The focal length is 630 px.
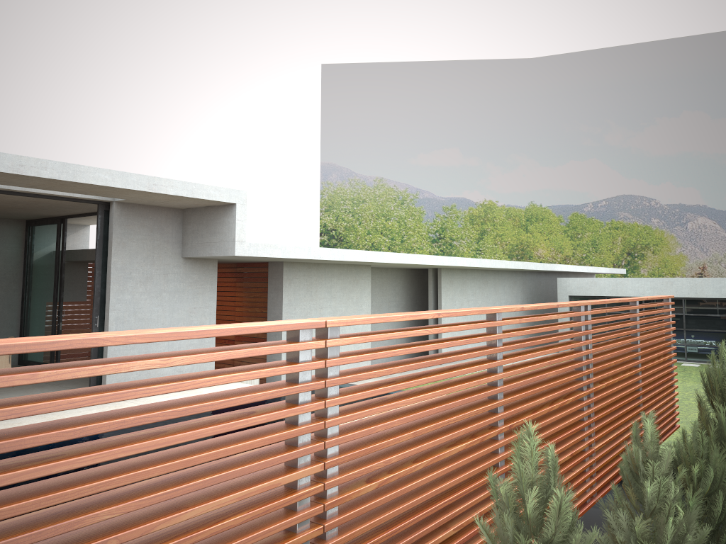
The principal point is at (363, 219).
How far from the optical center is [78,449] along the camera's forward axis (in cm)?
190

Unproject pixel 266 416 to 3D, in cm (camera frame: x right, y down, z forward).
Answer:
(-37, 76, 241)

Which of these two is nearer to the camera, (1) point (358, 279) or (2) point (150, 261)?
(2) point (150, 261)

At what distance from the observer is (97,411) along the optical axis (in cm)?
919

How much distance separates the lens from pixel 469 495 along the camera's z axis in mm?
3783

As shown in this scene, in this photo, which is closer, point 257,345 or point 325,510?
point 257,345

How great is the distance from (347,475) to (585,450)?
342 cm

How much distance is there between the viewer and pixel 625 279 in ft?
72.0

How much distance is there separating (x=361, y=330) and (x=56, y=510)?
1445 cm

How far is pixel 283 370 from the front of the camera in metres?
2.51

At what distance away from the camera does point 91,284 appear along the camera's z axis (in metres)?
15.9

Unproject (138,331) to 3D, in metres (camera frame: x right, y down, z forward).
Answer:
(-0.74, 0.37, 2.07)

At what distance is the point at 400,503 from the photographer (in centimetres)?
315

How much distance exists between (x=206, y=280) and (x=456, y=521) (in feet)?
30.9

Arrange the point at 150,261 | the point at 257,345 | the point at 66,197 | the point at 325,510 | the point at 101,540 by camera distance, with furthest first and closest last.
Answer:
the point at 150,261 > the point at 66,197 > the point at 325,510 > the point at 257,345 > the point at 101,540

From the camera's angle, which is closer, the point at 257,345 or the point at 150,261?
the point at 257,345

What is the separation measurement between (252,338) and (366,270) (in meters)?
3.50

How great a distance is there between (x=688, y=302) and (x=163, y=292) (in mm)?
17296

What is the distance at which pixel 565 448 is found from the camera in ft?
16.2

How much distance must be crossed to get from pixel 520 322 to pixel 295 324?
90.1 inches

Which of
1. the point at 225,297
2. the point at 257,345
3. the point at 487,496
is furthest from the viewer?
the point at 225,297

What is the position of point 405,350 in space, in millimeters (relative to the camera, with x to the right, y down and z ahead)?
(216, 674, 3206)

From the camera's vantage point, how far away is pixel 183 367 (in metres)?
11.7
